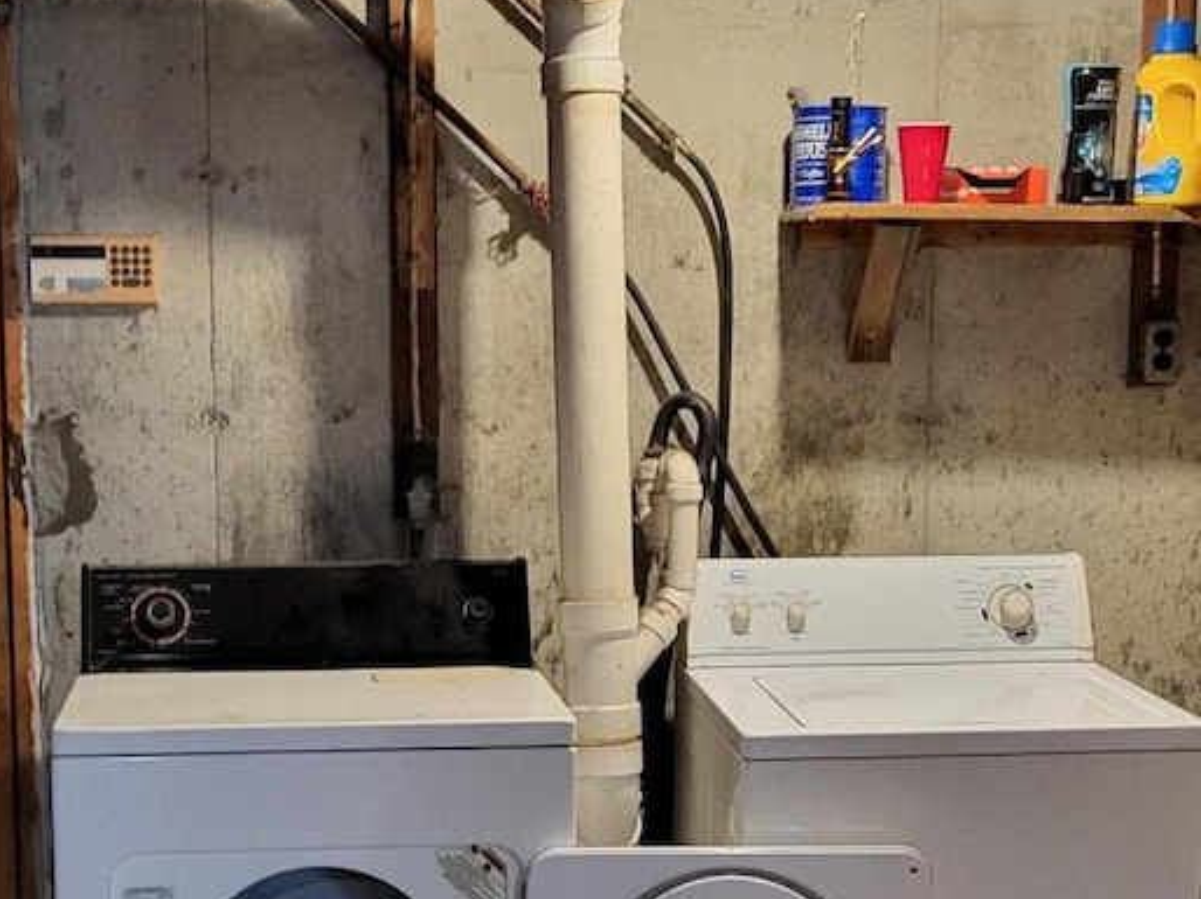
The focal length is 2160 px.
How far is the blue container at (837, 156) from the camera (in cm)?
326.4
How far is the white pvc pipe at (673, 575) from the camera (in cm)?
333.0
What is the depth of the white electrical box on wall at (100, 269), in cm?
334.4
